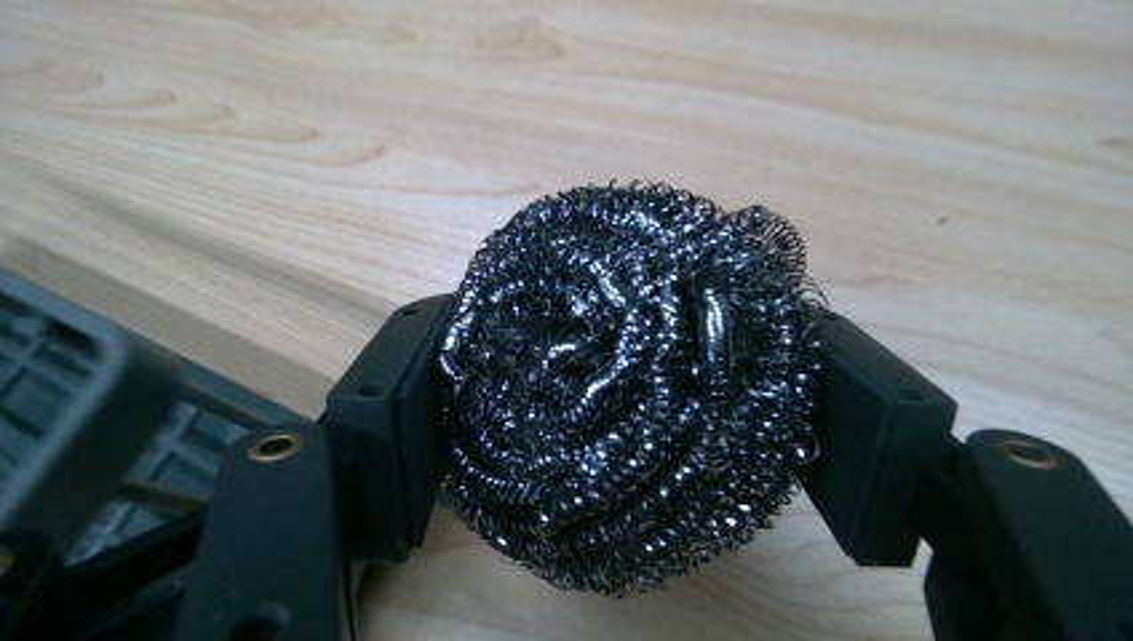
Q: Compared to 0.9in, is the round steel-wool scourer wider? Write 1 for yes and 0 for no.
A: 1
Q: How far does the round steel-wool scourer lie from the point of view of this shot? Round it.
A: 3in.
